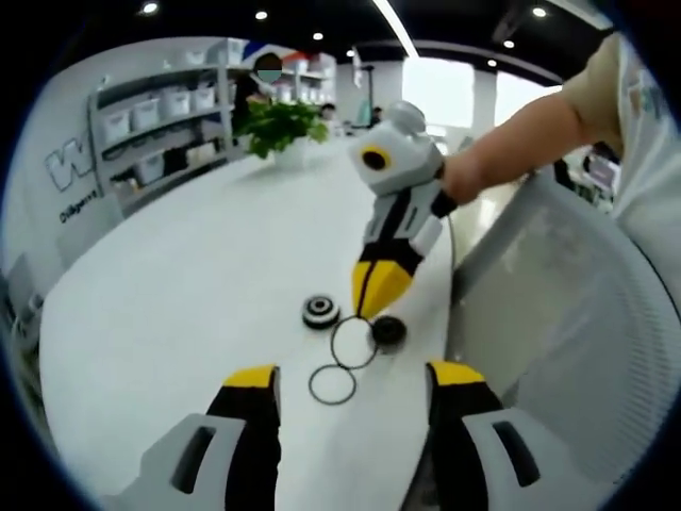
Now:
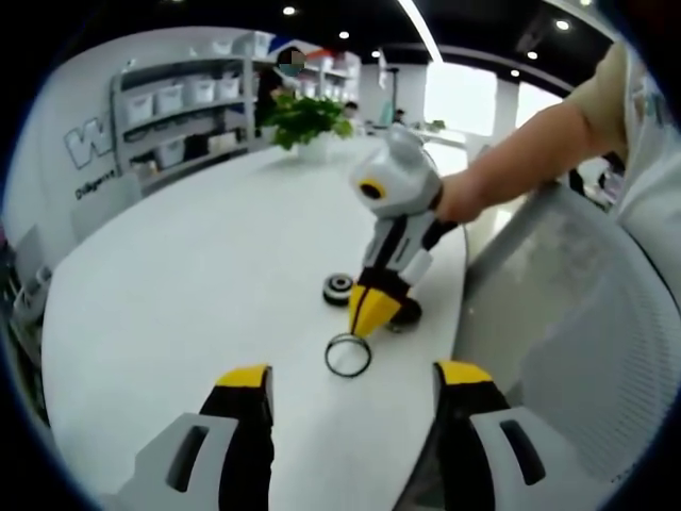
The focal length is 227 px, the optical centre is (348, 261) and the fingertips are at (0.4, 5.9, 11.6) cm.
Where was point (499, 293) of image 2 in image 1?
[489, 294]
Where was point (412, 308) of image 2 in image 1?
[396, 326]
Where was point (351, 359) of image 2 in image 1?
[338, 385]
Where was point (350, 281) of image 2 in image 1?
[330, 301]
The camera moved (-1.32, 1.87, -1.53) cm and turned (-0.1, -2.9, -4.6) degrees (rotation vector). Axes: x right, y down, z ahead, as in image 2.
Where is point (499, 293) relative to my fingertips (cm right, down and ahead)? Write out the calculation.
Same point in image 1: (489, 294)
Lens distortion: too large to triangulate
Depth by eye: about 26.7 cm
Right of the camera: about 21.3 cm
Down from the camera: about 4.4 cm
Offset = (right, down, depth) - fingertips = (21.3, 4.4, 26.7) - (0.4, 5.9, 11.6) = (20.9, -1.5, 15.1) cm
If I closed now, would that point be between the fingertips? no
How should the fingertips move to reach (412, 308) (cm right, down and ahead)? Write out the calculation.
Same point in image 1: (396, 326)
Lens distortion: small
Without the rotation = (396, 326) rotated by (0.1, 2.9, 4.6) degrees = (403, 330)
Parallax in y = 330 - 308 = 22 px
Pixels from centre = 330 - 261 = 69 px
Depth = (focal length * move down - pixels from centre * move ahead) / parallax = (227 * 1.87 - 69 * (-1.53)) / 22 = (424.49 - (-105.57)) / 22 = 530.06 / 22 = 24.1 cm
Right of the camera: about 7.1 cm
Down from the camera: about 5.1 cm
Offset = (right, down, depth) - fingertips = (7.1, 5.1, 24.1) - (0.4, 5.9, 11.6) = (6.7, -0.8, 12.5) cm
If I closed now, would that point be between the fingertips? no
